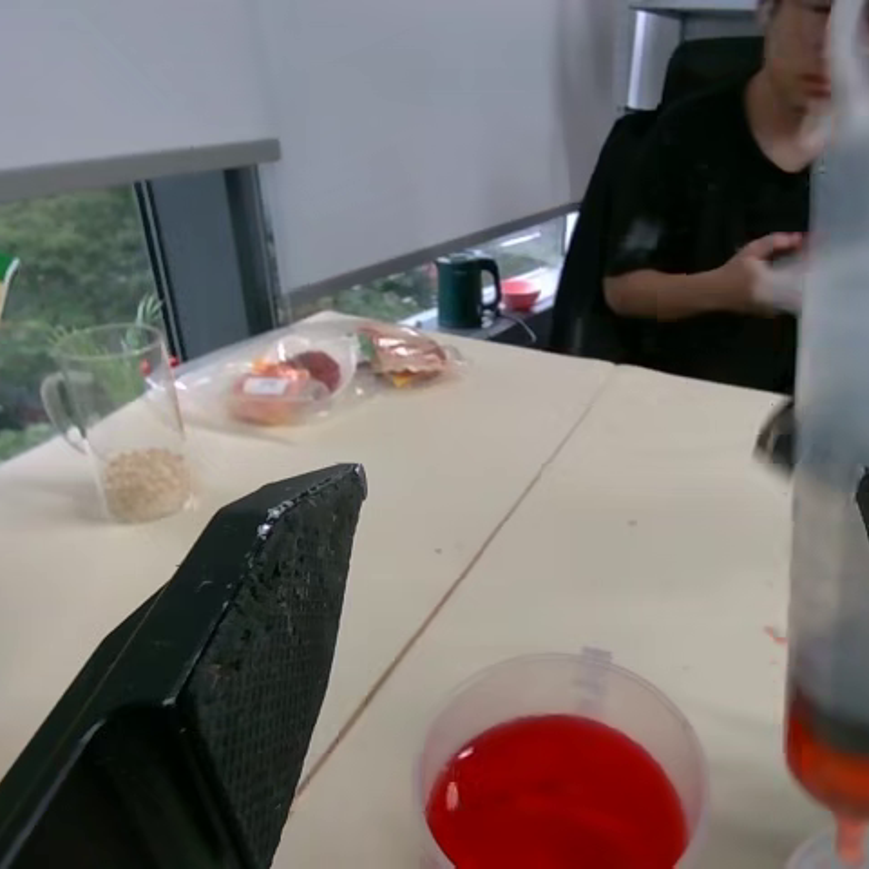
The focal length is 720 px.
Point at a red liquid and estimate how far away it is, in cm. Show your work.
Position in the image: (551, 792)
Endpoints: (433, 792), (674, 792)
Size in pixels = 674 − 433 = 241 px
True size ≈ 8.0 cm
Depth = focal length × true size / size in pixels = 720 × 8.0 / 241 = 23.9 cm
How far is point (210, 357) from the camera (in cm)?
62.9
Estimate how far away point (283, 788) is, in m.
0.07
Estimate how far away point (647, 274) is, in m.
0.98
